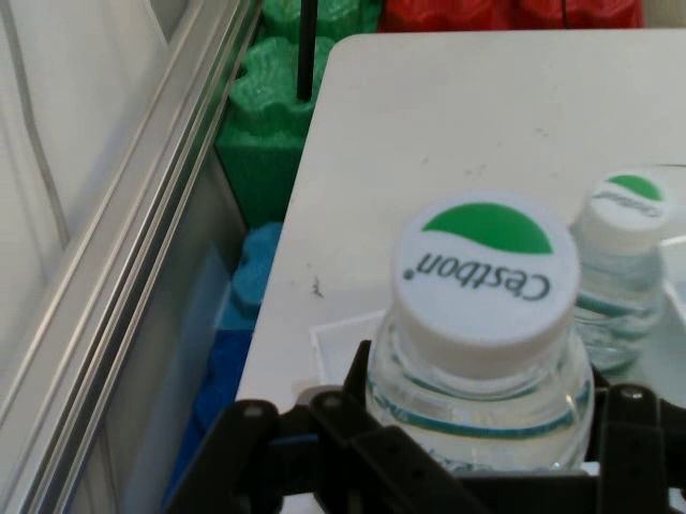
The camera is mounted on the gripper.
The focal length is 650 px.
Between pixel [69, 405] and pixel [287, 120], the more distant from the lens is pixel [287, 120].
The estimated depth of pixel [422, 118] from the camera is 563 millimeters.
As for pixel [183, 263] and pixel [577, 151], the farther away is pixel [183, 263].
